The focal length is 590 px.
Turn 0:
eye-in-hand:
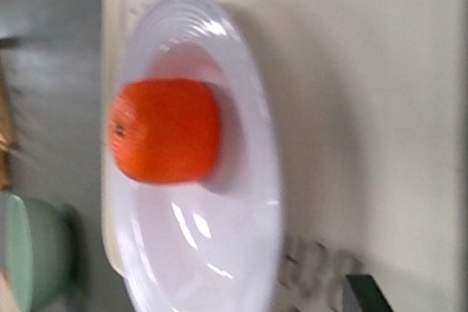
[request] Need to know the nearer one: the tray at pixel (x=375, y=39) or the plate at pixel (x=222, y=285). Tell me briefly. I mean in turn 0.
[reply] The nearer one is the tray.
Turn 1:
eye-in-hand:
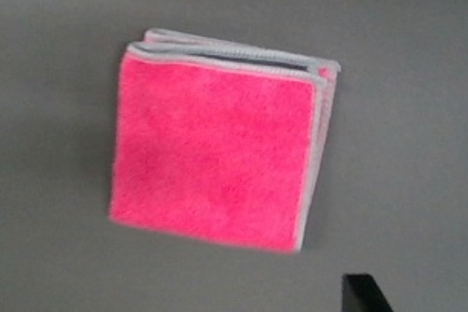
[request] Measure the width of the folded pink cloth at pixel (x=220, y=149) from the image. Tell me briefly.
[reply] The folded pink cloth at pixel (x=220, y=149): about 124mm.
